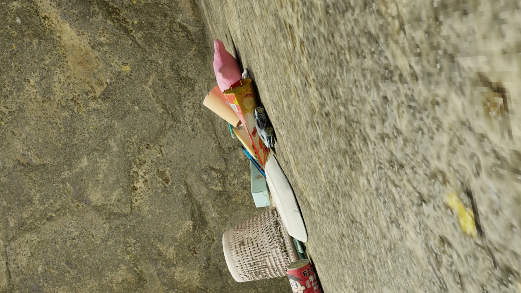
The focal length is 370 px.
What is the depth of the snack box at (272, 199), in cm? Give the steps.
Edge pixels: (270, 180), (277, 214)
Physical span: about 11.2 cm
Apparent span = sqrt((277 - 270)^2 + (214 - 180)^2) = 35 px
Depth = focal length * physical span / apparent span = 370 * 11.2 / 35 = 118.4 cm
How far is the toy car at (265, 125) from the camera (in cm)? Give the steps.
Edge pixels: (255, 108), (273, 147)
Physical span: about 9.6 cm
Apparent span = sqrt((273 - 255)^2 + (147 - 108)^2) = 43 px
Depth = focal length * physical span / apparent span = 370 * 9.6 / 43 = 82.6 cm
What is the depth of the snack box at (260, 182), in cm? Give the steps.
Edge pixels: (251, 161), (260, 207)
Physical span: about 15.8 cm
Apparent span = sqrt((260 - 251)^2 + (207 - 161)^2) = 47 px
Depth = focal length * physical span / apparent span = 370 * 15.8 / 47 = 124.4 cm
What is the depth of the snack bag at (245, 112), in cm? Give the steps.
Edge pixels: (231, 85), (268, 156)
Physical span: about 19.7 cm
Apparent span = sqrt((268 - 231)^2 + (156 - 85)^2) = 80 px
Depth = focal length * physical span / apparent span = 370 * 19.7 / 80 = 91.1 cm
